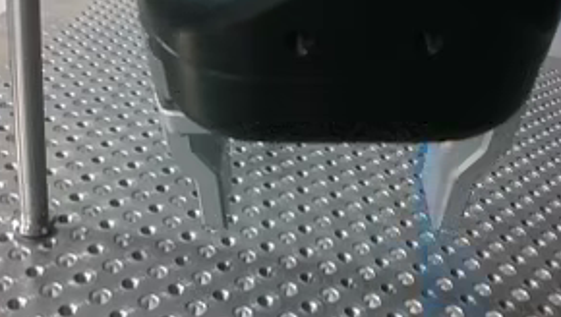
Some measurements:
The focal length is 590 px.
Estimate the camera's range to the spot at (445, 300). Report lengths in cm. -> 28.3
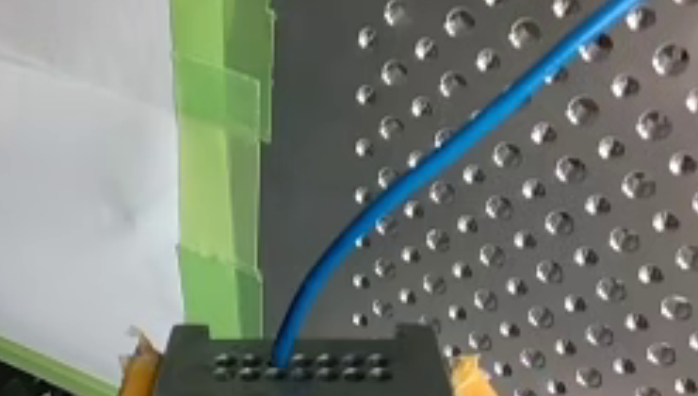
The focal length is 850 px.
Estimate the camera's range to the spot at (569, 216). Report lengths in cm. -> 28.2
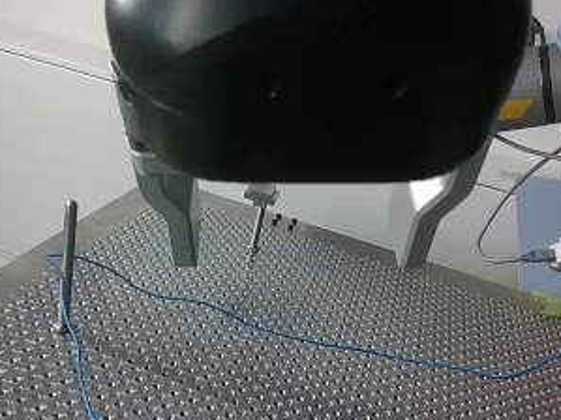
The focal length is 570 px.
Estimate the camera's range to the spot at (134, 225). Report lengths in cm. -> 87.6
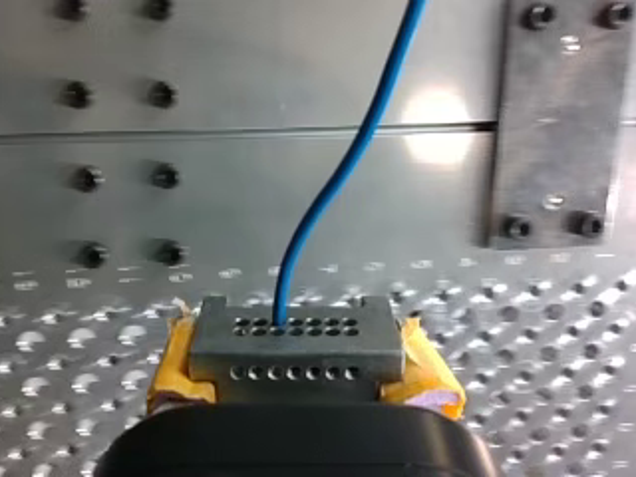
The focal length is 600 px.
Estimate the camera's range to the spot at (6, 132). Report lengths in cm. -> 21.7
